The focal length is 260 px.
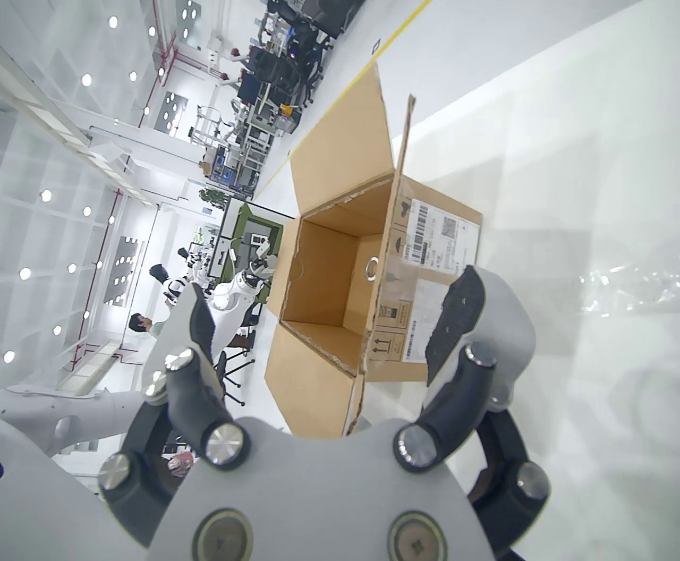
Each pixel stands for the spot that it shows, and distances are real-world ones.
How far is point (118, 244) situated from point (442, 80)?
6960 millimetres

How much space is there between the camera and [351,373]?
0.912 feet

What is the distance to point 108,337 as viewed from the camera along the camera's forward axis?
5.513 meters

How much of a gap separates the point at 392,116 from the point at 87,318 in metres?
7.152

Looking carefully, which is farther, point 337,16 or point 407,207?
point 337,16

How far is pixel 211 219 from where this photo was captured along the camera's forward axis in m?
5.951

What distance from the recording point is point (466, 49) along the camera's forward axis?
4.311ft

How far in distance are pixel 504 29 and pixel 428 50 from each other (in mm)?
637

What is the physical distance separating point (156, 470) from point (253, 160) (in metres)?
6.080

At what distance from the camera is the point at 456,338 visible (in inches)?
3.03

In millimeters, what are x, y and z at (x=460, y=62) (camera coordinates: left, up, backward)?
(-751, 1168, -1334)

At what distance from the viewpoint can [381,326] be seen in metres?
0.264

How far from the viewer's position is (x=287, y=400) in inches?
15.72

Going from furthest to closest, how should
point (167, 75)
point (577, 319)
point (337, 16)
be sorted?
point (167, 75)
point (337, 16)
point (577, 319)

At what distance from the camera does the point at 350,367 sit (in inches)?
11.55

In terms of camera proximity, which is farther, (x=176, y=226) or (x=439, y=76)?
(x=176, y=226)

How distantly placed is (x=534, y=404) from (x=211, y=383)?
1.062 feet

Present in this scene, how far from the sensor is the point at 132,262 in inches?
226.69

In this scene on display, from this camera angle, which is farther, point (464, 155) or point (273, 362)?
point (273, 362)

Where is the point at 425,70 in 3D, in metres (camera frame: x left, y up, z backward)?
(-0.654, 1.333, -1.611)

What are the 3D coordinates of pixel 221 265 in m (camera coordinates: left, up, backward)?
(0.892, 0.032, -2.122)

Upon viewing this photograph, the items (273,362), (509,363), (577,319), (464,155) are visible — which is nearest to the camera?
(509,363)

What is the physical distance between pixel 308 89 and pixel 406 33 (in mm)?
2357
